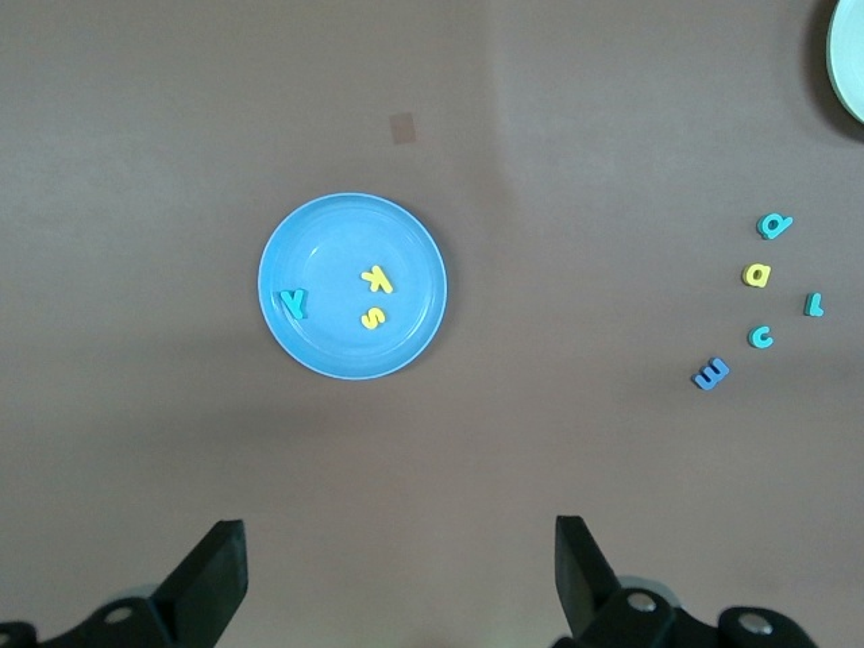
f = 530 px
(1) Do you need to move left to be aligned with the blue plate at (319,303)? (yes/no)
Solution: yes
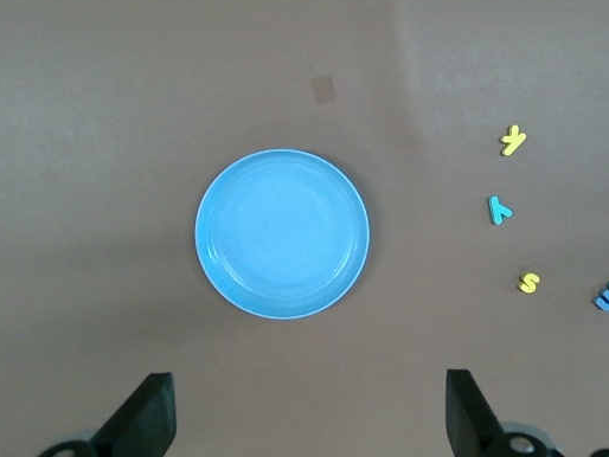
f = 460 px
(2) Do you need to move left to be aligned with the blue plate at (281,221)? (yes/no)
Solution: yes
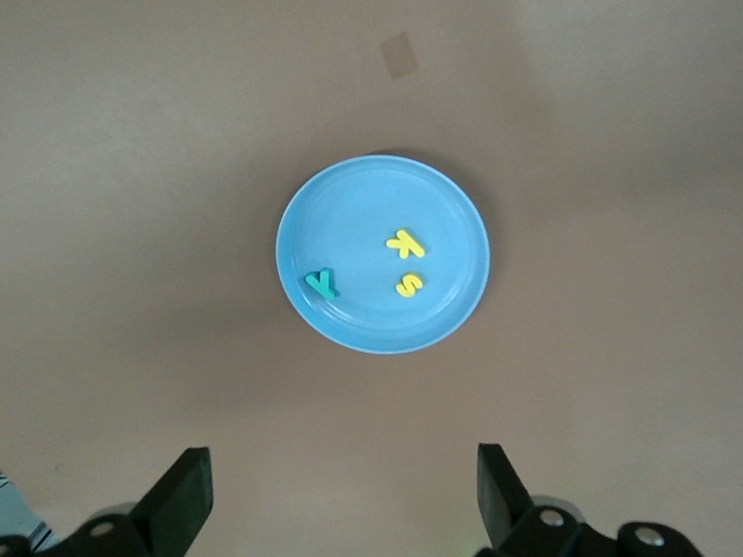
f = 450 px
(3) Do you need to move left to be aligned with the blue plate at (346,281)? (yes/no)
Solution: yes
